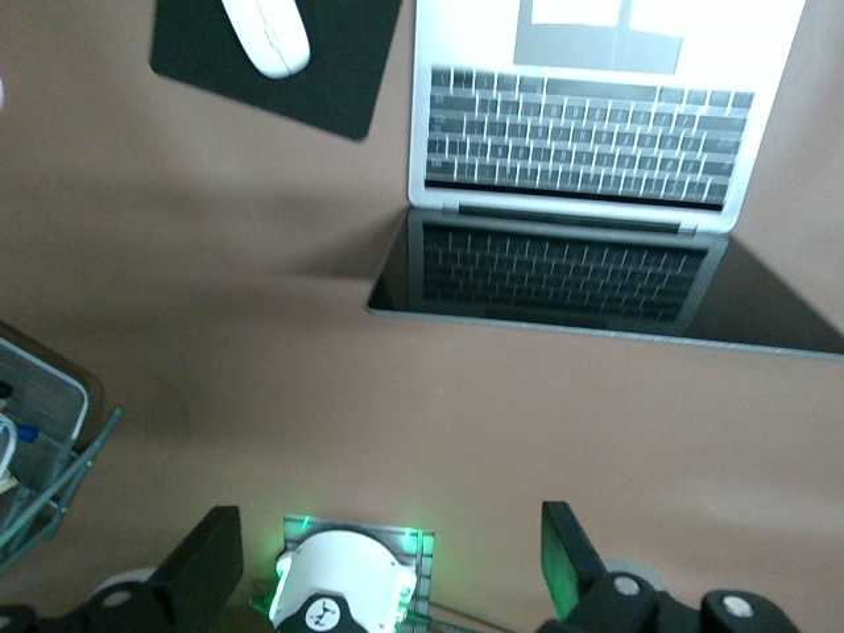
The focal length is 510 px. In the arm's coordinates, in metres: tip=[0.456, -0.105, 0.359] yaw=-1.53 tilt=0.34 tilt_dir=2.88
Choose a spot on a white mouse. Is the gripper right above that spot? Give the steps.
White mouse: at (268, 25)
Going straight down, the gripper lands at: (436, 312)
Error right in the image: about -0.153 m
Error up in the image: about 0.181 m
Image right, in the arm's axes = (cos(yaw), sin(yaw)) = (cos(-1.53), sin(-1.53)) = (0.041, -0.999)
Image up, in the arm's axes = (-sin(yaw), cos(yaw)) = (0.999, 0.041)
Move = error right * image right + error up * image up = -0.153 * (0.041, -0.999) + 0.181 * (0.999, 0.041) = (0.175, 0.160) m
Target = tip + move = (0.456, -0.105) + (0.175, 0.160) = (0.631, 0.055) m
Length of the move = sqrt(0.175^2 + 0.160^2) = 0.237 m
Lined up (within 0.02 m)? 0.237 >= 0.02, so no
